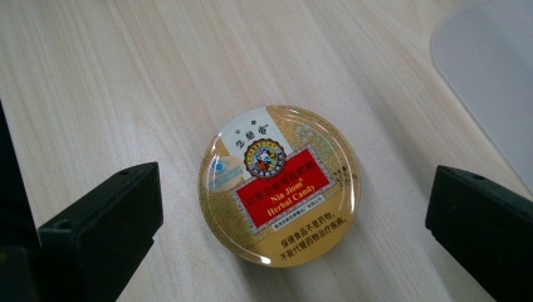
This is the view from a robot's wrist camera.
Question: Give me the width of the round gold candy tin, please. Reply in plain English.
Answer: It measures about 7 cm.

